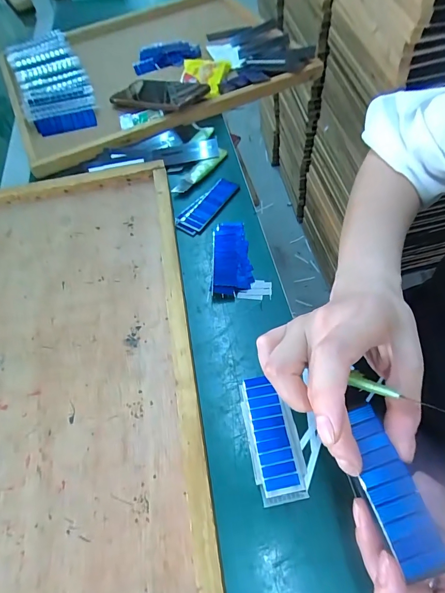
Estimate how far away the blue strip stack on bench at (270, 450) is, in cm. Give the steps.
Opposite edges: (262, 376), (286, 503)
Physical size ≈ 10.5 cm
Apparent size = sqrt((286 - 262)^2 + (503 - 376)^2) = 129 px
Focal length ≈ 350 px
Depth = focal length * physical size / apparent size = 350 * 10.5 / 129 = 28.5 cm
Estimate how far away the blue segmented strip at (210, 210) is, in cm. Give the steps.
Opposite edges: (183, 231), (232, 182)
Physical size ≈ 8.8 cm
Apparent size = sqrt((232 - 183)^2 + (231 - 182)^2) = 69 px
Depth = focal length * physical size / apparent size = 350 * 8.8 / 69 = 44.6 cm
